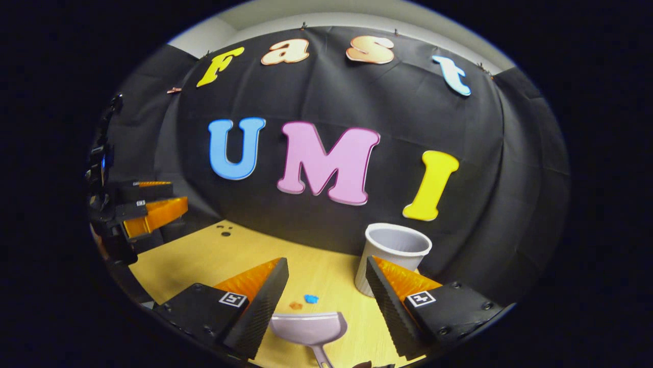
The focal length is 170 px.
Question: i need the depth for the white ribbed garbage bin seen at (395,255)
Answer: ~34.7 cm.

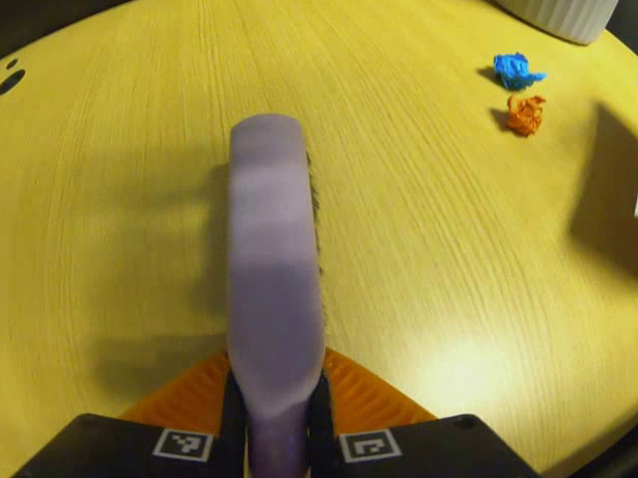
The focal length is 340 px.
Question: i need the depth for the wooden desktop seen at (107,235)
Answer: ~17.7 cm.

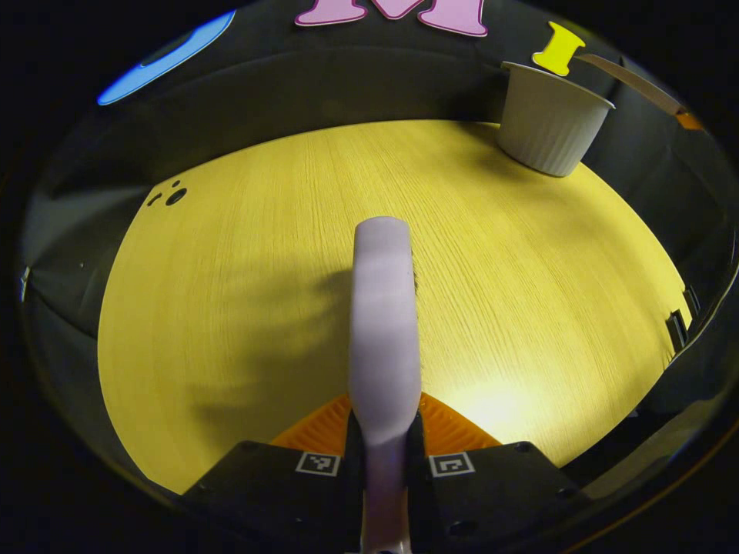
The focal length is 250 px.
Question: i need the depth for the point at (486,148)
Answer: ~32.8 cm.

